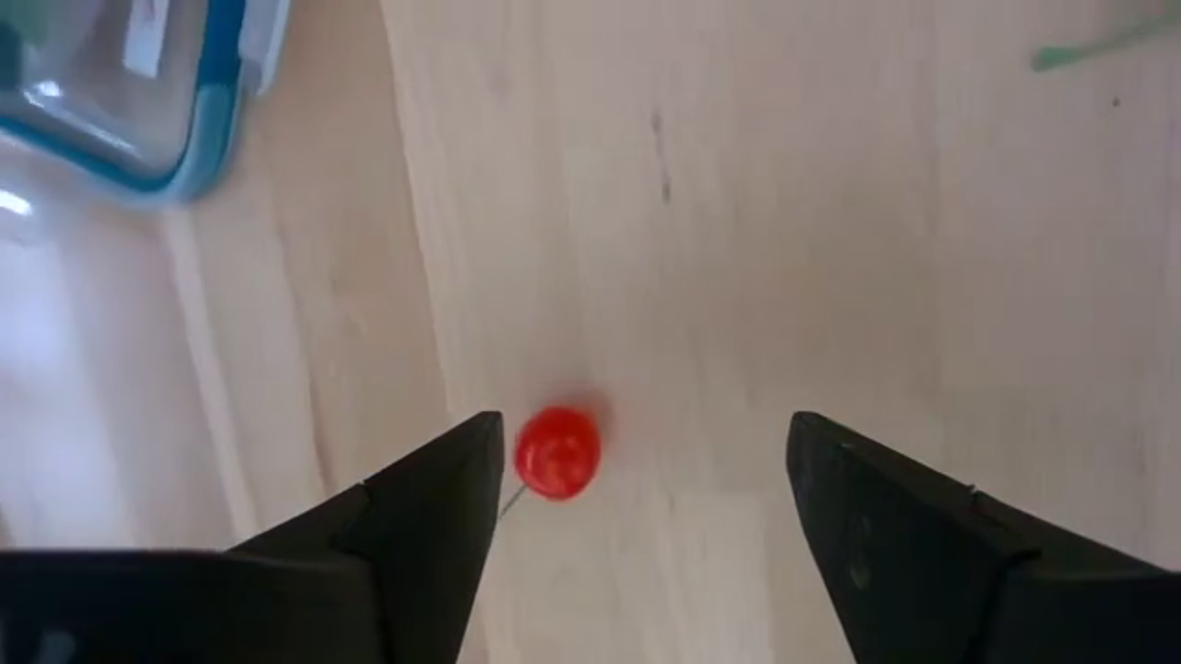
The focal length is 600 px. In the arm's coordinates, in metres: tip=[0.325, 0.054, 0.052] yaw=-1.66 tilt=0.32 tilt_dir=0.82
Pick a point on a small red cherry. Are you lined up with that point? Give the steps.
Small red cherry: pixel (560, 445)
Spot straight below the gripper: (685, 379)
Error right in the picture ≈ -0.030 m
Error up in the picture ≈ -0.016 m
Picture right, in the arm's axes = (cos(yaw), sin(yaw)) = (cos(-1.66), sin(-1.66)) = (-0.089, -0.996)
Picture up, in the arm's axes = (-sin(yaw), cos(yaw)) = (0.996, -0.089)
Move = error right × picture right + error up × picture up = -0.030 × (-0.089, -0.996) + (-0.016) × (0.996, -0.089) = (-0.013, 0.031) m
Target = tip + move = (0.325, 0.054) + (-0.013, 0.031) = (0.312, 0.085) m
Length of the move = √((-0.013)² + 0.031²) = 0.034 m
Lined up (within 0.02 m)? 0.034 ≥ 0.02, so no
